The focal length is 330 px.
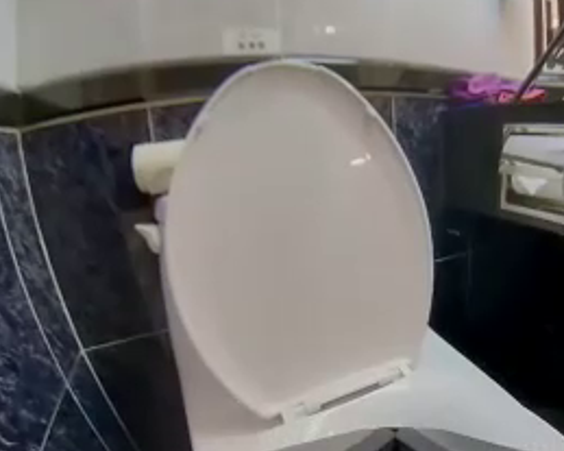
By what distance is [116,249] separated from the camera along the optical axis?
1.975 feet

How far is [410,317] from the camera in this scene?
445mm

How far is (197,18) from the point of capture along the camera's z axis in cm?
55.1

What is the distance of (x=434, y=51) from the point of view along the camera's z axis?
0.65 m

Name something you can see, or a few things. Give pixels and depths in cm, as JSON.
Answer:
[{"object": "upright lid", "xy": [292, 245], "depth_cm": 42.5}]

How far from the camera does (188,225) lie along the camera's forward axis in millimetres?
396

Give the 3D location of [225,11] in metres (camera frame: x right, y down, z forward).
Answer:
(-0.117, -0.372, 0.558)

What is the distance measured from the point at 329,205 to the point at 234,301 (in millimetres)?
172

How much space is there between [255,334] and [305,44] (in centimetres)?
51.4

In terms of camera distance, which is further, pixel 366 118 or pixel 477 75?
pixel 477 75

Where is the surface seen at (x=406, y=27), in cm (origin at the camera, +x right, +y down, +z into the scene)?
(23.7, -43.4, 62.4)

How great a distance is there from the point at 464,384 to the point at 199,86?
0.64m

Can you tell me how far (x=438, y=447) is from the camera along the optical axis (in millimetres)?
70

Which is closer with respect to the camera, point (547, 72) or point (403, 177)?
point (403, 177)

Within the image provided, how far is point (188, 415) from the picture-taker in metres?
0.47

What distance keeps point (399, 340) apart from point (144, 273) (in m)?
0.47

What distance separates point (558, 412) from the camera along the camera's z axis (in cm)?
59.1

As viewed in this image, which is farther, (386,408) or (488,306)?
(488,306)
